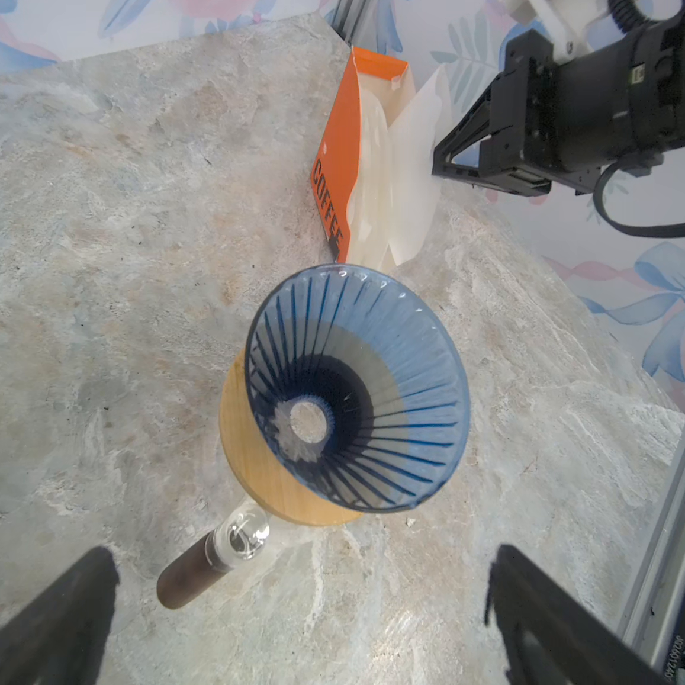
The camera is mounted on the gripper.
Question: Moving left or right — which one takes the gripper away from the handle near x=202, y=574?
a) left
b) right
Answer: b

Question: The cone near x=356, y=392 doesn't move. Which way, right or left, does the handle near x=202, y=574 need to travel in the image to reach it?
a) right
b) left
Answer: a

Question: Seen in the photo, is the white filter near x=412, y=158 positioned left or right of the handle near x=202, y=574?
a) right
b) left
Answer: a

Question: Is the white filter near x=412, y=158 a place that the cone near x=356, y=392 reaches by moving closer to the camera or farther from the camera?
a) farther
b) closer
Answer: a

